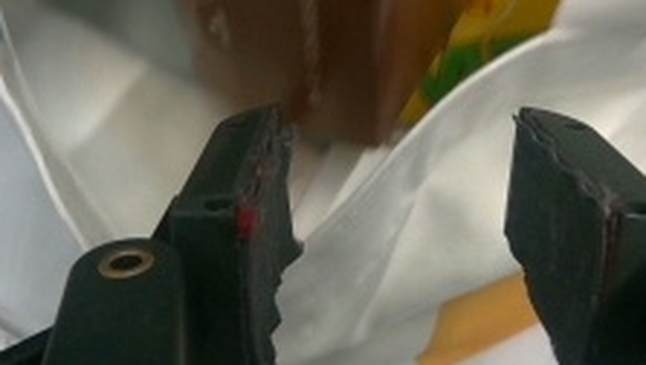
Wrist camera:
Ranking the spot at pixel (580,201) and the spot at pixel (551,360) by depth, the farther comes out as the spot at pixel (551,360).
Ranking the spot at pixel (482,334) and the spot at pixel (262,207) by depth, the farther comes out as the spot at pixel (482,334).
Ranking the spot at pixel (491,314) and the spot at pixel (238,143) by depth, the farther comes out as the spot at pixel (491,314).
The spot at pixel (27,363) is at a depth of 7 cm.
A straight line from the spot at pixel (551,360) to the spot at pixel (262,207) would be 17 cm long.
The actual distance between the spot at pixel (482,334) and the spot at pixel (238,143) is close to 15 cm.
